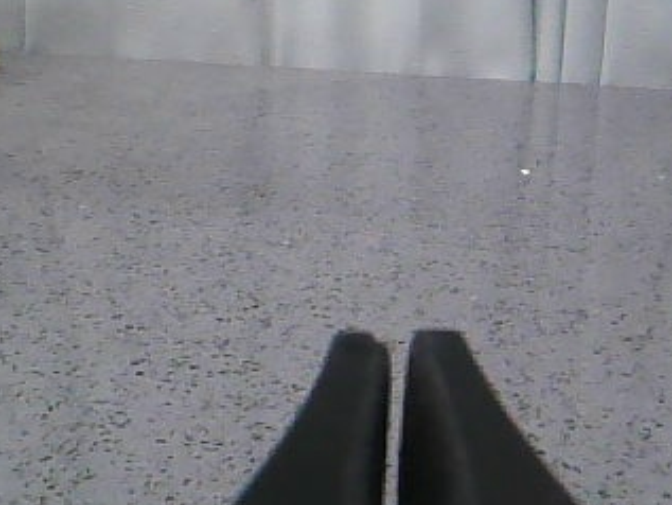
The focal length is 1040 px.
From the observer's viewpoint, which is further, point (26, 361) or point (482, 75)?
point (482, 75)

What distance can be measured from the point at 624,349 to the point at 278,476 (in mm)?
309

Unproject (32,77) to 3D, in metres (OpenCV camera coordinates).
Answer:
(-0.202, -0.117, 0.703)

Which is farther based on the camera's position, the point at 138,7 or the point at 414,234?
the point at 138,7

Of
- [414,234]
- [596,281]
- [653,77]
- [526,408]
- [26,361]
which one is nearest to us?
[526,408]

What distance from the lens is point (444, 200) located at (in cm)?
51.0

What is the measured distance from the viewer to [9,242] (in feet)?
1.494

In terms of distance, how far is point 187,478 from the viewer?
30.9cm

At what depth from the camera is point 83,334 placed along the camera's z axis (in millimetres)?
385

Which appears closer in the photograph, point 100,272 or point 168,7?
point 100,272

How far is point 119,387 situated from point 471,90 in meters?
0.415

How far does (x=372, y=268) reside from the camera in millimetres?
435

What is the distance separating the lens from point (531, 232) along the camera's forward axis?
472 mm

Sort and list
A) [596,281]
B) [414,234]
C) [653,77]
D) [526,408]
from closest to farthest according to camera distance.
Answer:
[526,408], [596,281], [414,234], [653,77]

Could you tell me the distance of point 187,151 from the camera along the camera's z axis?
22.44 inches

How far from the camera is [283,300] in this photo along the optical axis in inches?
16.11

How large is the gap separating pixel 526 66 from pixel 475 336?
39.1 centimetres

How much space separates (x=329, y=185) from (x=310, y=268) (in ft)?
0.326

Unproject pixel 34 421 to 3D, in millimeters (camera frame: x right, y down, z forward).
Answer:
(-91, 50, 335)

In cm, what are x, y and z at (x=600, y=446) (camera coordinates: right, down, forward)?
(8.0, 5.8, 32.3)

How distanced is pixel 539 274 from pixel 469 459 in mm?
353

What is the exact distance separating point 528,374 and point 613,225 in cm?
14.8

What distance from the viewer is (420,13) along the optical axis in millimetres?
720
